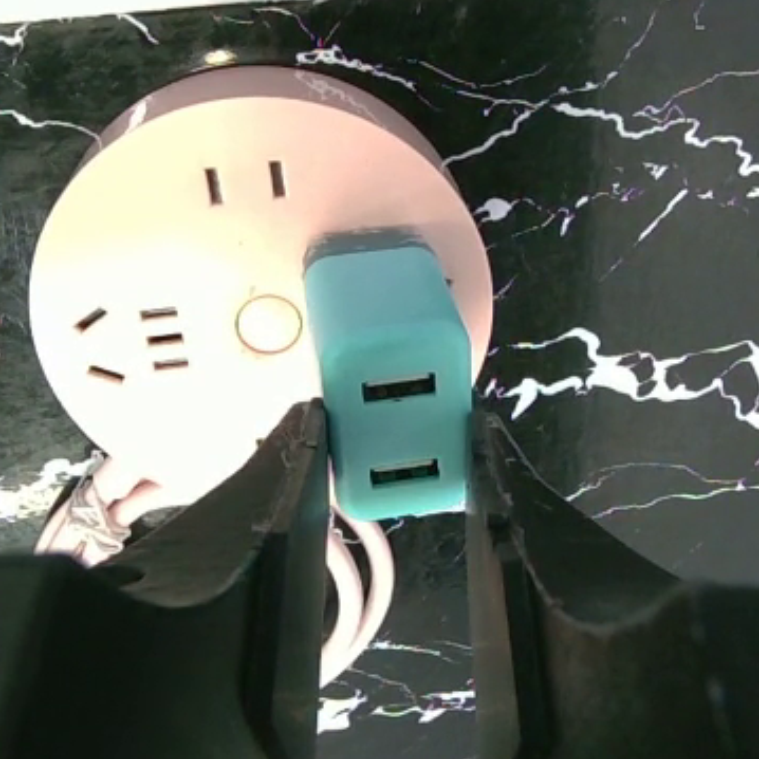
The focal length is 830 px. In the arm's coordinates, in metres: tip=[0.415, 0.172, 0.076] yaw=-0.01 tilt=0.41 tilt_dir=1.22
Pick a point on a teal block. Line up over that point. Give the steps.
Teal block: at (390, 366)
Going straight down, the gripper lands at: (400, 433)
Error right in the image ≈ -0.002 m
Error up in the image ≈ 0.015 m
Image right, in the arm's axes = (cos(yaw), sin(yaw)) = (cos(-0.01), sin(-0.01)) = (1.000, -0.010)
Image up, in the arm's axes = (-sin(yaw), cos(yaw)) = (0.010, 1.000)
Move = error right · image right + error up · image up = -0.002 · (1.000, -0.010) + 0.015 · (0.010, 1.000) = (-0.002, 0.015) m
Goal = tip + move = (0.415, 0.172) + (-0.002, 0.015) = (0.413, 0.187) m
Length of the move = √((-0.002)² + 0.015²) = 0.015 m
Lined up before moving (within 0.02 m)? 0.015 < 0.02, so yes
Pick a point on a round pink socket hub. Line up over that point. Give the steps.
Round pink socket hub: at (155, 267)
Going straight down, the gripper lands at: (400, 433)
Error right in the image ≈ -0.046 m
Error up in the image ≈ 0.018 m
Image right, in the arm's axes = (cos(yaw), sin(yaw)) = (cos(-0.01), sin(-0.01)) = (1.000, -0.010)
Image up, in the arm's axes = (-sin(yaw), cos(yaw)) = (0.010, 1.000)
Move = error right · image right + error up · image up = -0.046 · (1.000, -0.010) + 0.018 · (0.010, 1.000) = (-0.046, 0.018) m
Goal = tip + move = (0.415, 0.172) + (-0.046, 0.018) = (0.369, 0.190) m
Length of the move = √((-0.046)² + 0.018²) = 0.049 m
Lined up before moving (within 0.02 m)? 0.049 ≥ 0.02, so no
